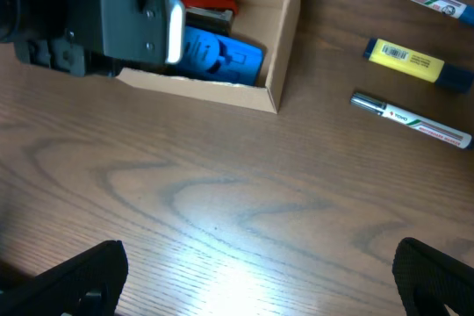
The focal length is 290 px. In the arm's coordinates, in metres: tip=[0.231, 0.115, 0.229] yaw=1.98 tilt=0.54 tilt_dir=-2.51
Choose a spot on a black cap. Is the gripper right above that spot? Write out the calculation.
Black cap: pixel (456, 79)
Spot straight below the gripper: (285, 207)
Offset right in the image ≈ 0.183 m
Offset up in the image ≈ 0.139 m
Image right, in the arm's axes = (cos(yaw), sin(yaw)) = (cos(1.98), sin(1.98)) = (-0.398, 0.917)
Image up, in the arm's axes = (-sin(yaw), cos(yaw)) = (-0.917, -0.398)
Move = offset right × image right + offset up × image up = 0.183 × (-0.398, 0.917) + 0.139 × (-0.917, -0.398) = (-0.200, 0.112) m
Goal = tip + move = (0.231, 0.115) + (-0.200, 0.112) = (0.031, 0.227) m
Length of the move = √((-0.200)² + 0.112²) = 0.229 m
Lined up (within 0.02 m)? 0.229 ≥ 0.02, so no
